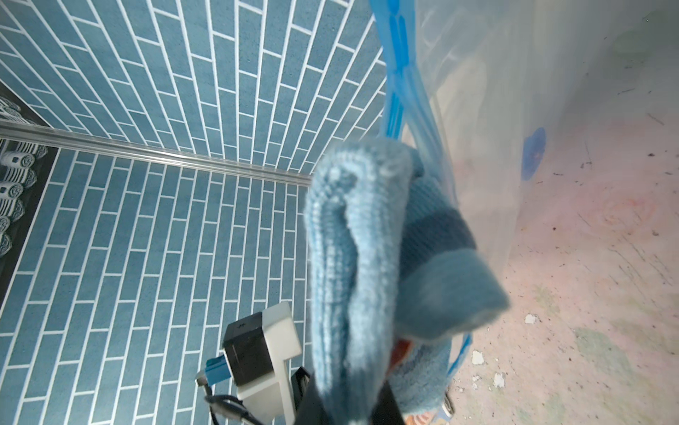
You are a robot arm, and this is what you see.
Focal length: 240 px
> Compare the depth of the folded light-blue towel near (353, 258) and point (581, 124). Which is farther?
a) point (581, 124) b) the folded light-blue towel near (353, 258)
a)
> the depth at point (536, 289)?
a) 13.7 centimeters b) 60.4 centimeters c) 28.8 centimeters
c)
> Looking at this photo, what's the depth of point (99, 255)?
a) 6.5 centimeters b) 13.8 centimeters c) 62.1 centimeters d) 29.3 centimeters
c)
